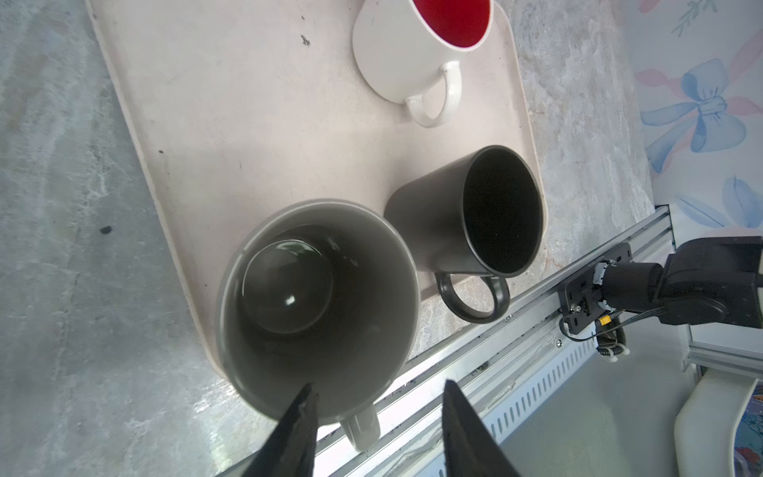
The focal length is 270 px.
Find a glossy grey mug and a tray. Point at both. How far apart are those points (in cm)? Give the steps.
Glossy grey mug: at (319, 302), depth: about 20.4 cm
Tray: at (260, 125), depth: about 20.0 cm
Gap across the image: about 13.2 cm
Depth gap = 20.4 - 20.0 = 0.4 cm
Distance = sqrt(gap across the image^2 + depth gap^2) = sqrt(13.2^2 + 0.4^2) = 13.2 cm
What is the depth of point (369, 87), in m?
0.242
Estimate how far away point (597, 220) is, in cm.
42.1
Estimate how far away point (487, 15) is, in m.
0.199
